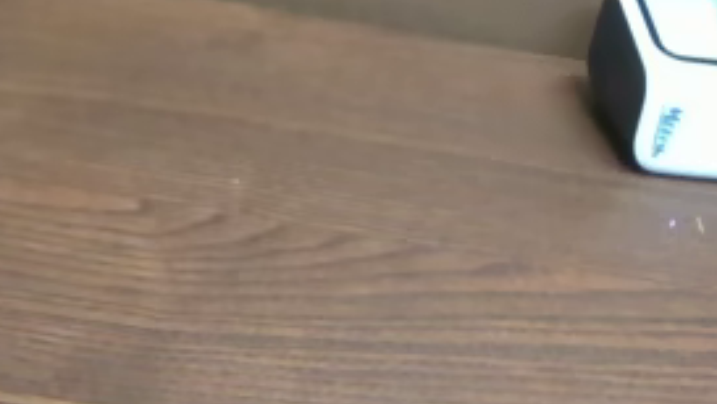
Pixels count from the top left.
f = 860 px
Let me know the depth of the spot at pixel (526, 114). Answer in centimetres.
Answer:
54.5cm.
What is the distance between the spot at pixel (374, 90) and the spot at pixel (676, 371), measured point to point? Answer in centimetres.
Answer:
25.0cm.
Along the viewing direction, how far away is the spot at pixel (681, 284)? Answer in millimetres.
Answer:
426mm.
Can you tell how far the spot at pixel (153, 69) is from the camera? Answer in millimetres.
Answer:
509mm.
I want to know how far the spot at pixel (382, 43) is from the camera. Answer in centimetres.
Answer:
59.6cm.
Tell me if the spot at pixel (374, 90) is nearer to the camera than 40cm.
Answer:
No.
